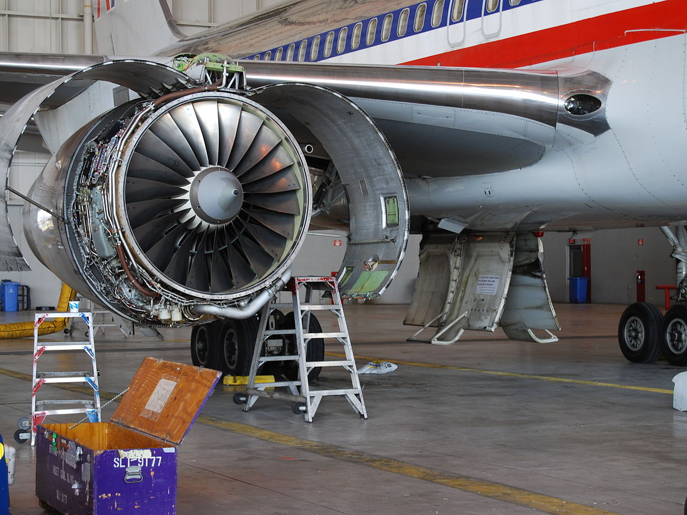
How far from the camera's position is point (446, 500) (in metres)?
4.17

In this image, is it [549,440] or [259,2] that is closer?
[549,440]

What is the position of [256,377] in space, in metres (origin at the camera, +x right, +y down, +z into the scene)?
(-0.81, 1.12, 7.64)

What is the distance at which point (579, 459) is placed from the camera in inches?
203

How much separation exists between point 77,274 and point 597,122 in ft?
13.6

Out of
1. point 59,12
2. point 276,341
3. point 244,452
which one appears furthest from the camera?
point 59,12

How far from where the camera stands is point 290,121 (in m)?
7.19

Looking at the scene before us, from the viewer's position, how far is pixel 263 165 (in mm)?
5996

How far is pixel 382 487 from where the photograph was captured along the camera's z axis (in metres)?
4.44

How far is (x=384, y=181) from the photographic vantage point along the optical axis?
21.6 ft

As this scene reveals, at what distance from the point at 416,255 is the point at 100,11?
637 inches

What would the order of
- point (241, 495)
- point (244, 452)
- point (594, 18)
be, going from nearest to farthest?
point (241, 495), point (244, 452), point (594, 18)

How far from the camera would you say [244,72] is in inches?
233

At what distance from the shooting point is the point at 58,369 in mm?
10213

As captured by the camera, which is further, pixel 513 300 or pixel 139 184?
pixel 513 300

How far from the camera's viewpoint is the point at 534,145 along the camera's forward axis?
6.96 metres

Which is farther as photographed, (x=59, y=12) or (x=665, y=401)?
(x=59, y=12)

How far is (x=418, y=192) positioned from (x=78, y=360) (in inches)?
224

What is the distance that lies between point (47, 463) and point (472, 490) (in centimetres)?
222

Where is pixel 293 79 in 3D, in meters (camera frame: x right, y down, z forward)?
(-0.37, -1.32, 6.07)

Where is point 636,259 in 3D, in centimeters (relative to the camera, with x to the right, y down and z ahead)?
(984, 8, 2768)

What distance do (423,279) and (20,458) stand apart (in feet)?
19.9

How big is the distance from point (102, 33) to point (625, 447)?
46.5 ft
